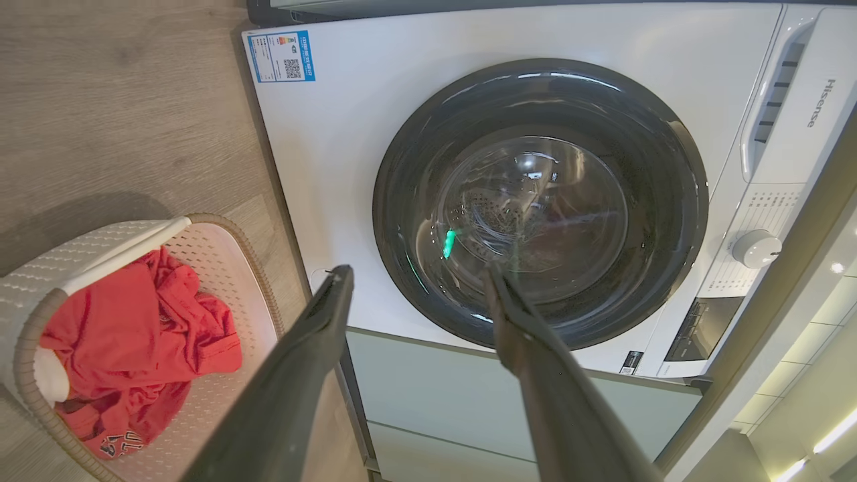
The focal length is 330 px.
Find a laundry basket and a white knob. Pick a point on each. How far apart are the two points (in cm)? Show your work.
Laundry basket: pixel (203, 239), depth ≈ 38.7 cm
White knob: pixel (757, 248), depth ≈ 43.1 cm
Difference in the image plane ≈ 72.2 cm
Depth difference = 43.1 - 38.7 = 4.4 cm
Distance = sqrt(difference in the image plane^2 + depth difference^2) = sqrt(72.2^2 + 4.4^2) = 72.3 cm
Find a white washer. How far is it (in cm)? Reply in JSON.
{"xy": [748, 64], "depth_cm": 34.8}
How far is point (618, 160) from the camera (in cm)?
43.3
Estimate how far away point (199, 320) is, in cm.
41.7
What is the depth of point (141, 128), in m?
0.41
